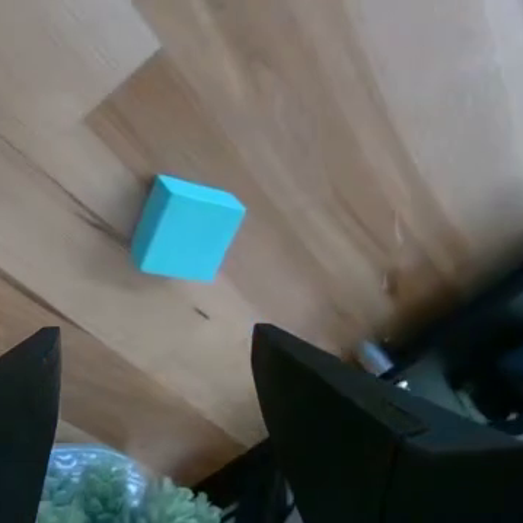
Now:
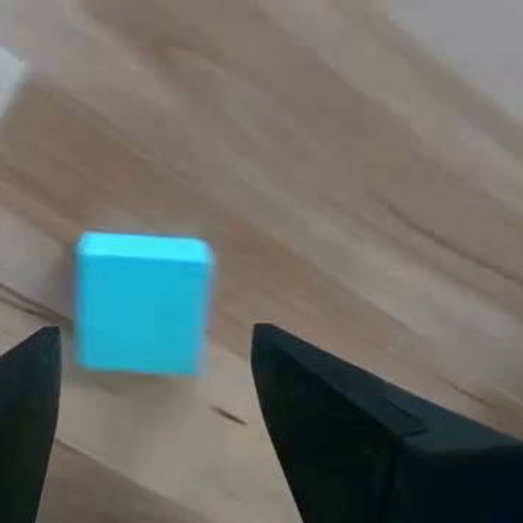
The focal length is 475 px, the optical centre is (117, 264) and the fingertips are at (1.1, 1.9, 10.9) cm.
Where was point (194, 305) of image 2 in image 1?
[225, 237]
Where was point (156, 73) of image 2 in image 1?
[240, 76]
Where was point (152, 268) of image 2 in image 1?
[213, 209]
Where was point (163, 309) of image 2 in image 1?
[209, 236]
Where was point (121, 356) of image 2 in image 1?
[169, 264]
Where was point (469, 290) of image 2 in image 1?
[356, 246]
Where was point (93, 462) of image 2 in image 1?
[96, 340]
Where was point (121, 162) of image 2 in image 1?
[199, 130]
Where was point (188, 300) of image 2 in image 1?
[222, 234]
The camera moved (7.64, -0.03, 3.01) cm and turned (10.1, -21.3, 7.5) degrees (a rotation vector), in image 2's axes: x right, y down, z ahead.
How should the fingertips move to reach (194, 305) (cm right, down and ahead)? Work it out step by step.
Match in image 1: (225, 237)
Lens distortion: small
Corrected for the turn = (225, 237) rotated by (-10.1, 21.3, -7.5) degrees = (440, 295)
Parallax in x = 440 - 194 = 246 px
Pixels from centre = 440 - 117 = 323 px
Depth = (focal length * move right - pixels from centre * move ahead) / parallax = (475 * 7.64 - 323 * 3.01) / 246 = (3629 - 972.23) / 246 = 2656.77 / 246 = 10.8 cm
Right of the camera = (x - centre x) * depth / focal length = (194 - 117) * 10.8 / 475 = 1.8 cm
Down from the camera = (y - centre y) * depth / focal length = (305 - 264) * 10.8 / 475 = 0.9 cm
From the fingertips = (right, down, depth) - fingertips = (1.8, 0.9, 10.8) - (1.1, 1.9, 10.9) = (0.7, -1.0, -0.1) cm
Is that point where the fingertips would close? yes
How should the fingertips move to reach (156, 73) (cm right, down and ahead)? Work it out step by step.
Match in image 1: (240, 76)
Lens distortion: small
Corrected for the turn = (240, 76) rotated by (-10.1, 21.3, -7.5) degrees = (418, 116)
Parallax in x = 418 - 156 = 262 px
Pixels from centre = 418 - 117 = 301 px
Depth = (focal length * move right - pixels from centre * move ahead) / parallax = (475 * 7.64 - 301 * 3.01) / 262 = (3629 - 906.01) / 262 = 2722.99 / 262 = 10.4 cm
Right of the camera = (x - centre x) * depth / focal length = (156 - 117) * 10.4 / 475 = 0.9 cm
Down from the camera = (y - centre y) * depth / focal length = (73 - 264) * 10.4 / 475 = -4.2 cm
From the fingertips = (right, down, depth) - fingertips = (0.9, -4.2, 10.4) - (1.1, 1.9, 10.9) = (-0.2, -6.1, -0.5) cm
Is that point where the fingertips would close? no
